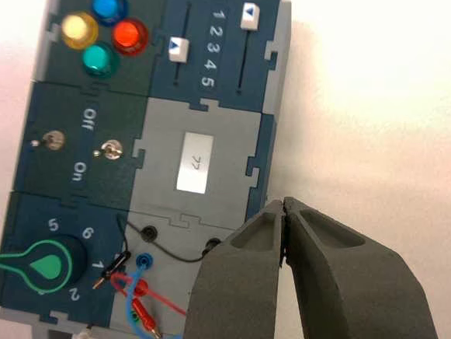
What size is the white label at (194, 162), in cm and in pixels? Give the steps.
Real span ~ 4.8 cm
Opposite edges: (190, 191), (199, 135)
Apparent span = sqrt((199 - 190)**2 + (191 - 135)**2) = 57 px
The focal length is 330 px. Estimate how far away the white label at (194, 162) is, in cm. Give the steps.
Depth = focal length * real span / apparent span = 330 * 4.8 / 57 = 27.8 cm
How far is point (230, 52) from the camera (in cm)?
28.0
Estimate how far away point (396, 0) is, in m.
0.360
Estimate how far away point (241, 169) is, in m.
0.273
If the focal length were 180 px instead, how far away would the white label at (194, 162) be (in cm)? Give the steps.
Depth = focal length * real span / apparent span = 180 * 4.8 / 57 = 15.2 cm
